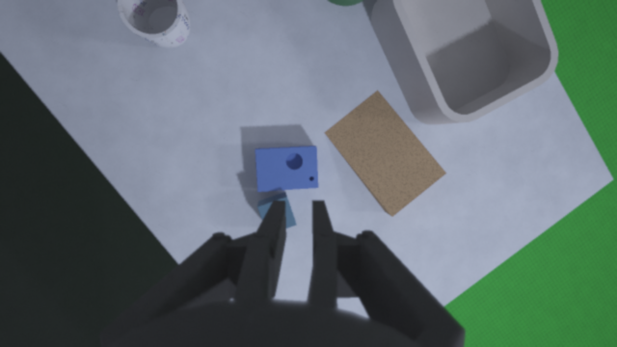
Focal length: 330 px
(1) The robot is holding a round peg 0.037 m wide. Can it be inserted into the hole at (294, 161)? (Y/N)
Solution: N
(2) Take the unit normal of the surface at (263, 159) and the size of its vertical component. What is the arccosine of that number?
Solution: 0°
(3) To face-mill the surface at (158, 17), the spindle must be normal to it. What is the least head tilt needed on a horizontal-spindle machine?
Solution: 90°
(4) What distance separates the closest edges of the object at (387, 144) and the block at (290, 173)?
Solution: 0.021 m
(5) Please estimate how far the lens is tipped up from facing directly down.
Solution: 9°
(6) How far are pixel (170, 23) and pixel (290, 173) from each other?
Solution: 0.232 m
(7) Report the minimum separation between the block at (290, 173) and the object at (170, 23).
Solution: 0.150 m
